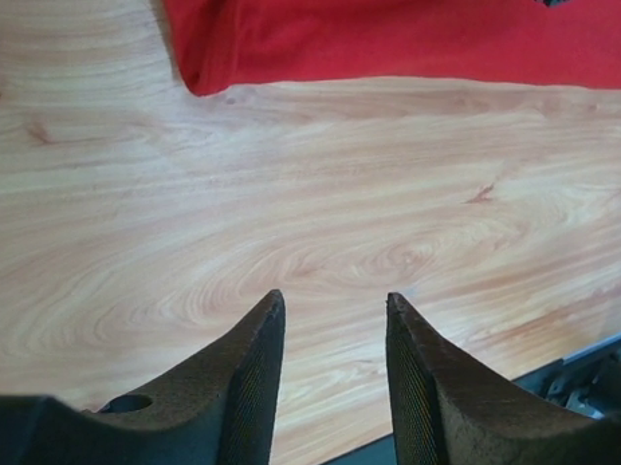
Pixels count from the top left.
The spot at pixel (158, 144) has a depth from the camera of 222 millimetres.
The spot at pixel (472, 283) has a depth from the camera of 384 millimetres.
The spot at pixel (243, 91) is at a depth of 231 millimetres.
